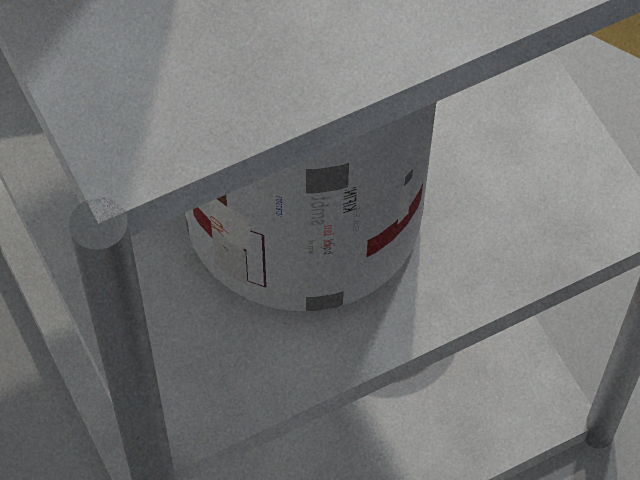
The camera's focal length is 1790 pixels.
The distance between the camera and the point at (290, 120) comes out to 447 mm.
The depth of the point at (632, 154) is 882 mm.
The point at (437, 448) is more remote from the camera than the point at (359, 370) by 182 mm.
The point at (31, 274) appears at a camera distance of 834 mm.
